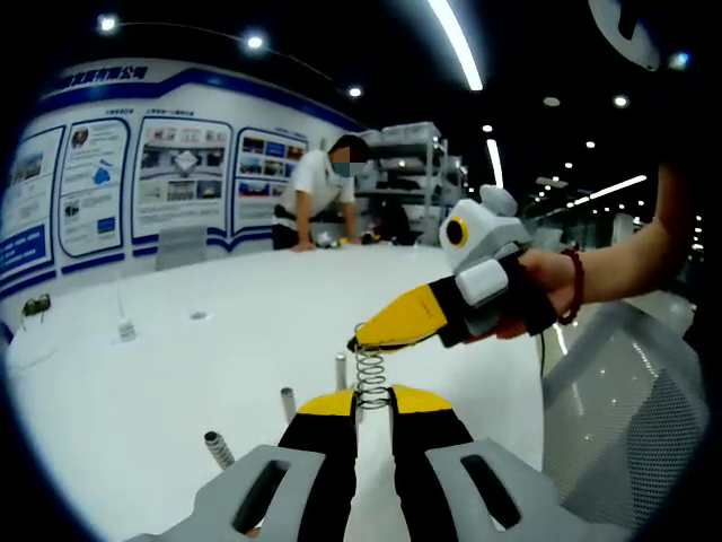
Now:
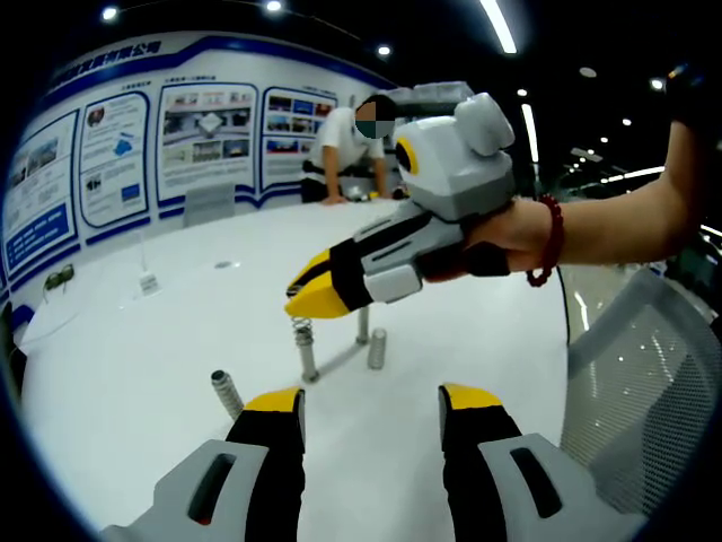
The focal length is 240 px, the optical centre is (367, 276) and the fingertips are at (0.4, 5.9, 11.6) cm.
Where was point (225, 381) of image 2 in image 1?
[218, 441]
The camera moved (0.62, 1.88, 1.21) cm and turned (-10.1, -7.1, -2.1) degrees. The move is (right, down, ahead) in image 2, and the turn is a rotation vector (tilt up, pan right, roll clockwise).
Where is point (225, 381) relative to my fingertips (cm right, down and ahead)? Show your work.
Match in image 1: (218, 441)
Lens distortion: too large to triangulate
Estimated depth ≈ 13.3 cm
Right of the camera ≈ -9.8 cm
Down from the camera ≈ 7.2 cm
From the fingertips = (right, down, depth) − fingertips = (-9.8, 7.2, 13.3) − (0.4, 5.9, 11.6) = (-10.2, 1.3, 1.7) cm
Between the fingers? no
